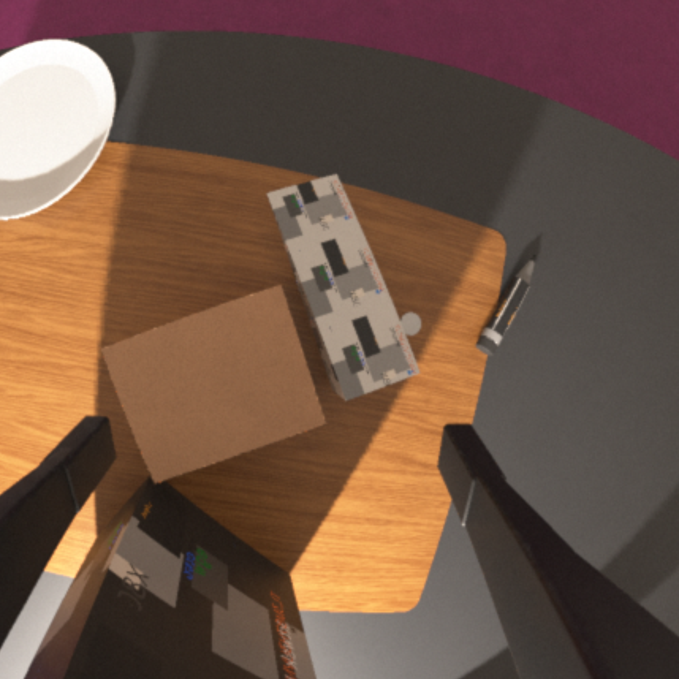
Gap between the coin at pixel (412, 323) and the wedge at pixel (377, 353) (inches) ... 0.4
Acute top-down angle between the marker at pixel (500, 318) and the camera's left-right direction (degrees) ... 57
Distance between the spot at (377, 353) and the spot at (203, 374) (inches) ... 5.0
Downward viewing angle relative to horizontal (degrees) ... 76
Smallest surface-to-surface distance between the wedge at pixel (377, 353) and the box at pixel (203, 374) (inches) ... 0.6
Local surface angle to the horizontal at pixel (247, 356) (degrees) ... 0
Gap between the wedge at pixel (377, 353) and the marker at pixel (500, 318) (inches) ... 2.9
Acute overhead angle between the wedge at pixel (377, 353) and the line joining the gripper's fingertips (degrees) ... 70
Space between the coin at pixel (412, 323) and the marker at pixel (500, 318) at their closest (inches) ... 2.1
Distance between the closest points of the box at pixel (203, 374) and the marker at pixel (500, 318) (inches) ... 5.9
